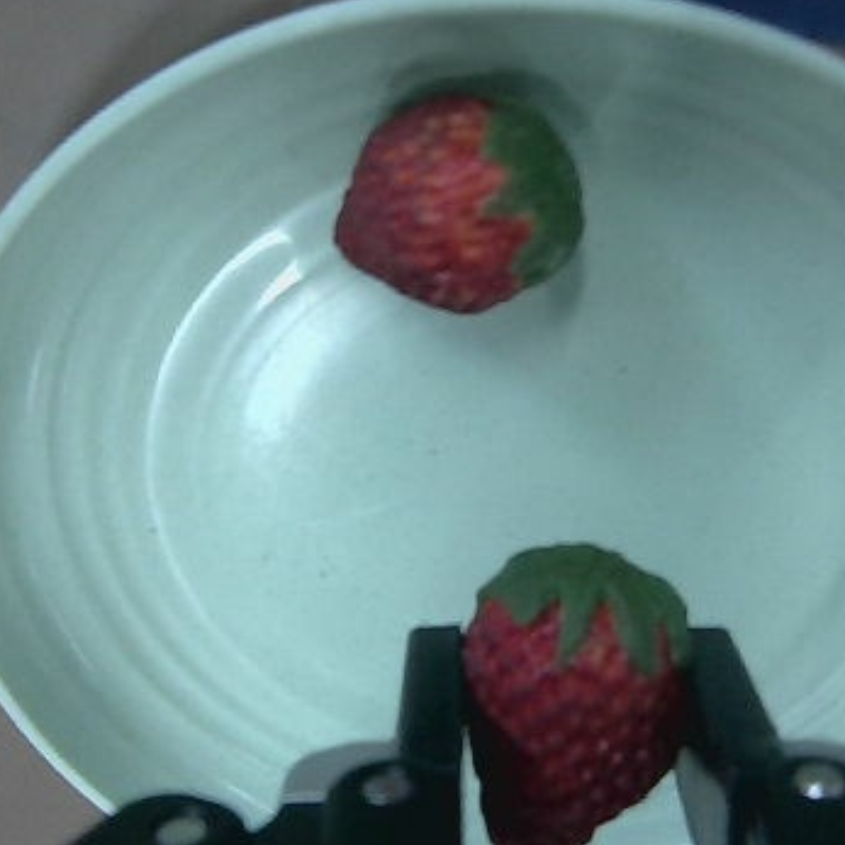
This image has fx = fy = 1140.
L/R offset to the plate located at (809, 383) from the tips?
a: left: 42 millimetres
b: right: 42 millimetres
b
distance gripper fingertips→the strawberry located at (578, 636)?
a: 34 millimetres
b: 69 millimetres
c: 139 millimetres
a
In the end effector frame, what up/down move lines me up with the plate?
a: down: 36 millimetres
b: up: 36 millimetres
b
how far forward along the approach axis is the plate relative to the finger tips
a: 24 millimetres
b: 45 millimetres
b
